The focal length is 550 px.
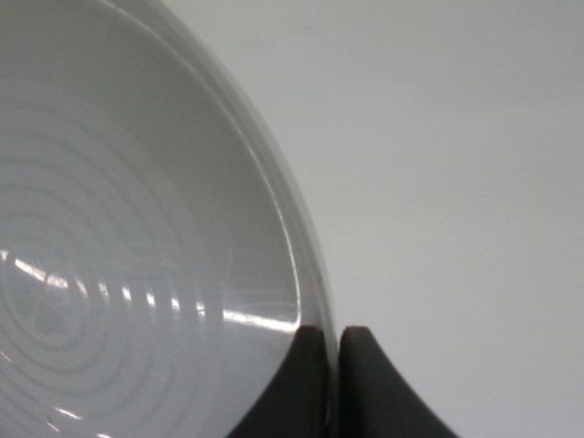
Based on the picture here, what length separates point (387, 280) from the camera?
0.327m

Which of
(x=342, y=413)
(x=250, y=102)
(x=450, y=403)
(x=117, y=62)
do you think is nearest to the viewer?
(x=342, y=413)

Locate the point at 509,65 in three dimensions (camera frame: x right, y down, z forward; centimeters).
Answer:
(12.4, -8.8, 31.2)

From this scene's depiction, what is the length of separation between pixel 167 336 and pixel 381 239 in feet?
0.649

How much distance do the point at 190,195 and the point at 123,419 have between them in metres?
0.069

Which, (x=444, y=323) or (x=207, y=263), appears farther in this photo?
(x=444, y=323)

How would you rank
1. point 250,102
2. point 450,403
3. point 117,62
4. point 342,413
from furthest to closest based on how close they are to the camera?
point 250,102
point 450,403
point 117,62
point 342,413

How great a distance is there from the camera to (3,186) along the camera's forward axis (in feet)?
0.509

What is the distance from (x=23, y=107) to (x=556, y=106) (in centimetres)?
27.0

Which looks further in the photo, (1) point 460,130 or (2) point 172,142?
(1) point 460,130

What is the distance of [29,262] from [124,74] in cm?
6.0

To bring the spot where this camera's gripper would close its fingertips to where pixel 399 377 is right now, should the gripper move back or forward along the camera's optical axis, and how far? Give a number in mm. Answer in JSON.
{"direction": "back", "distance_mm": 26}

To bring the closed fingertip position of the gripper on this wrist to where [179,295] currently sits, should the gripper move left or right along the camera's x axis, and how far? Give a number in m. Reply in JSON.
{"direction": "left", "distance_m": 0.039}

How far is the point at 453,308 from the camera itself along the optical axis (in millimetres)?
316

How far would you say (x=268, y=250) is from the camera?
145 mm

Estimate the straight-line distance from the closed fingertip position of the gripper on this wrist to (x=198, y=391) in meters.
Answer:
0.051

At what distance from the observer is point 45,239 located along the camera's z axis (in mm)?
157

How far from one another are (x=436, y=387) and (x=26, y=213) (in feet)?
0.808

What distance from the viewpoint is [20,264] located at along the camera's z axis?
0.159 meters

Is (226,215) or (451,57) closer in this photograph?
(226,215)

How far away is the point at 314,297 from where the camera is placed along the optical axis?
0.340m

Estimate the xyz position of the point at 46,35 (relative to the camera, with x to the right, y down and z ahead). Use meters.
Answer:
(-0.063, -0.047, 0.144)

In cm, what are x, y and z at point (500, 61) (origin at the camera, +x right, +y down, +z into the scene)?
(11.9, -9.0, 31.3)

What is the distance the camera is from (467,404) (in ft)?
1.024

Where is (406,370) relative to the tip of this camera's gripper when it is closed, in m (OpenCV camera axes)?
(0.058, 0.058, 0.204)

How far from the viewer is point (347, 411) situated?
0.099 m
